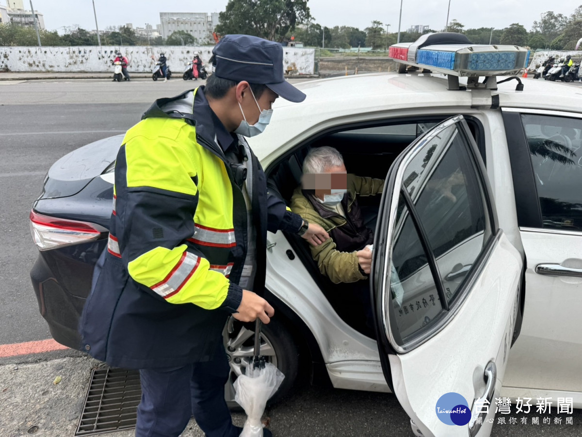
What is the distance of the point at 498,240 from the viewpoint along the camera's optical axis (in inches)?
67.5

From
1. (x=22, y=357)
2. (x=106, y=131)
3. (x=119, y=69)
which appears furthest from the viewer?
(x=119, y=69)

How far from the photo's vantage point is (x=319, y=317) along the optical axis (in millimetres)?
1831

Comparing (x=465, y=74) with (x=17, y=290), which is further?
(x=17, y=290)

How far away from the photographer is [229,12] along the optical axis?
170 ft

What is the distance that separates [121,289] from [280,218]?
2.29 feet

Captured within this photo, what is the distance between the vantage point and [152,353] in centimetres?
135

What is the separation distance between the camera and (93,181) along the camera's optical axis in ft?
6.39

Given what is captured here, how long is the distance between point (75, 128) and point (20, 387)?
23.2 feet

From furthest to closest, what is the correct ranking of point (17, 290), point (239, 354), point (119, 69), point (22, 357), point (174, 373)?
1. point (119, 69)
2. point (17, 290)
3. point (22, 357)
4. point (239, 354)
5. point (174, 373)

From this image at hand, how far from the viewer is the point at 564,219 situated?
1764 millimetres

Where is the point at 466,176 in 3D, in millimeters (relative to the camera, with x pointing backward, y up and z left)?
(-1731, 172, -717)

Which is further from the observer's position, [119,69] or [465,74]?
[119,69]

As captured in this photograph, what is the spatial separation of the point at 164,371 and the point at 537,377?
159 cm

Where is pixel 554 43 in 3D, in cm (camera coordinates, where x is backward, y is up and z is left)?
(-3625, 1497, -2252)

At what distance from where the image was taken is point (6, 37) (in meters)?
40.7

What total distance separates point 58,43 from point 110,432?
189ft

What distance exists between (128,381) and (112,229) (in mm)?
1372

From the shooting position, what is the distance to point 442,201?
162cm

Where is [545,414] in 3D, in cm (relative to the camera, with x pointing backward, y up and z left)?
(-207, -96, -125)

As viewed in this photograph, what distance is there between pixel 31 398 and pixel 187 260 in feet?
5.42

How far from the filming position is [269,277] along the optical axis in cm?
177
